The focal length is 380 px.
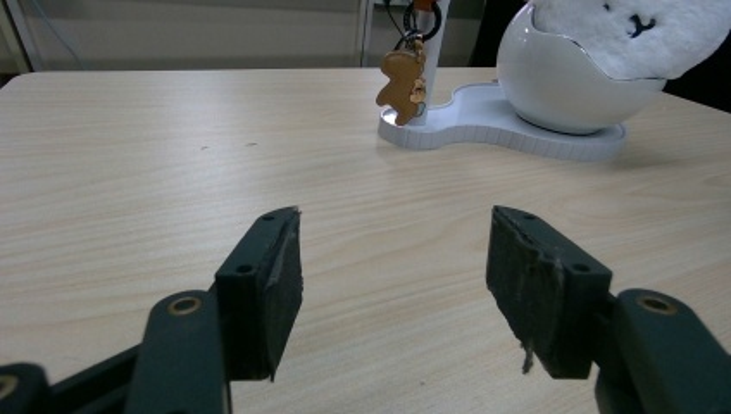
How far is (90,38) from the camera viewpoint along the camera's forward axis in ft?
4.009

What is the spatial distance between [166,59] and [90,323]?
1.480 meters

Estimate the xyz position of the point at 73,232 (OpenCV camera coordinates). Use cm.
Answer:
(-14.1, 1.2, 17.9)

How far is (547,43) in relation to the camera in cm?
28.2

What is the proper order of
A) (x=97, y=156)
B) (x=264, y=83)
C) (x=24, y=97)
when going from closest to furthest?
(x=97, y=156)
(x=24, y=97)
(x=264, y=83)

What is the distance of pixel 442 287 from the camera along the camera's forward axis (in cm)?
17.7

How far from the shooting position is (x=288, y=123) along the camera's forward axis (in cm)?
31.3

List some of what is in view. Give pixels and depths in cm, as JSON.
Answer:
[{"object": "small brown figure charm", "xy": [400, 85], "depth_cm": 27.4}]

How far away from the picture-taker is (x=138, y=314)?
0.146m

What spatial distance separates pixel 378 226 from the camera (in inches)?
8.28

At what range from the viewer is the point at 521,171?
0.944 ft

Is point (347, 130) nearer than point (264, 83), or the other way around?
point (347, 130)

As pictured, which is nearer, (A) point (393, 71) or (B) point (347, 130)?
(A) point (393, 71)

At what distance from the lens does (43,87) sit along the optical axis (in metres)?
0.319

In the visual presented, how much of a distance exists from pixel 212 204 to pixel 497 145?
0.768ft

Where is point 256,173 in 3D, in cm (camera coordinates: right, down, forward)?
(-7.1, -2.2, 24.2)

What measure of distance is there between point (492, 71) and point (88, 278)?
1.815 feet

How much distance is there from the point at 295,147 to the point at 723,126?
512 millimetres
